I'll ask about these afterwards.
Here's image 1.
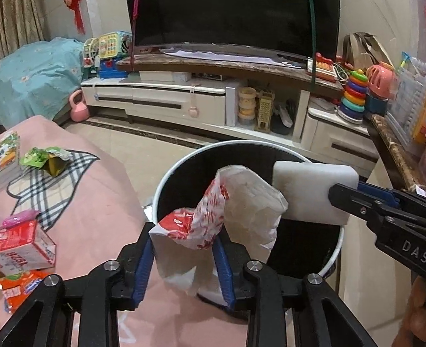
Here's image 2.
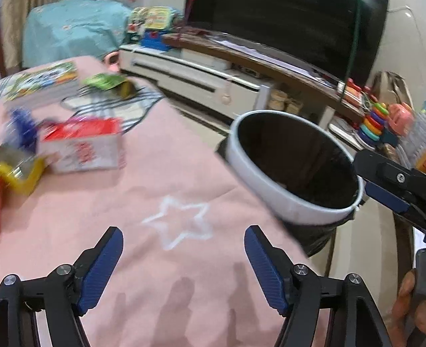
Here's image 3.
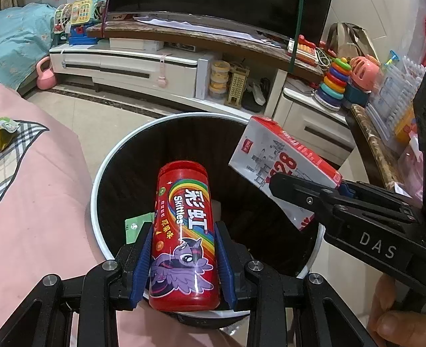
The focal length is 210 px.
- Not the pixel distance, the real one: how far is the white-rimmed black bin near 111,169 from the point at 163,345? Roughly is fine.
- Roughly 0.15 m.
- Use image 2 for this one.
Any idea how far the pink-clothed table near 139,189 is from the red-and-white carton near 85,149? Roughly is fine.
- Roughly 0.07 m.
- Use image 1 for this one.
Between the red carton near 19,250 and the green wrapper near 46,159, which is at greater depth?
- The green wrapper.
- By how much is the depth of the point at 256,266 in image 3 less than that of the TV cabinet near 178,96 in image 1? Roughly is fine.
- 0.96 m.
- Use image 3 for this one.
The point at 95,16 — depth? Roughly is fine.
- Roughly 0.87 m.
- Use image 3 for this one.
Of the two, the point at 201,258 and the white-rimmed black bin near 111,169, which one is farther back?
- The white-rimmed black bin near 111,169.
